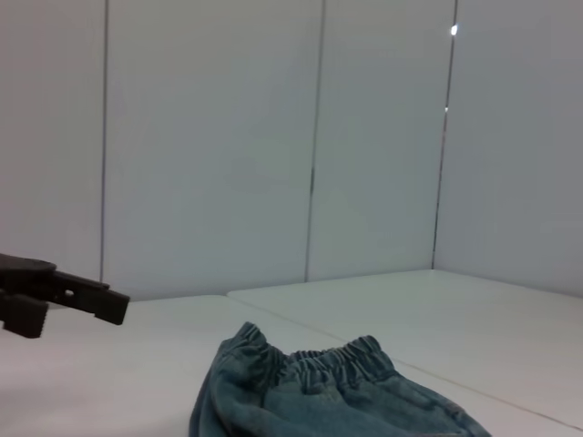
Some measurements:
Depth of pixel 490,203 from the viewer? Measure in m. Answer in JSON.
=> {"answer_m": 1.163}
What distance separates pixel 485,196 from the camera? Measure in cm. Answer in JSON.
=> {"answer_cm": 116.9}
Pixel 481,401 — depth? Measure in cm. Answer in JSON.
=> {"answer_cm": 52.3}
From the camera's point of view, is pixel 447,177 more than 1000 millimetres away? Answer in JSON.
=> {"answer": true}
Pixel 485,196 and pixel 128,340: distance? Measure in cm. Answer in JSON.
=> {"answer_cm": 81.7}
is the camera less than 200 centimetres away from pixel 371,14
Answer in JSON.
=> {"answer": true}
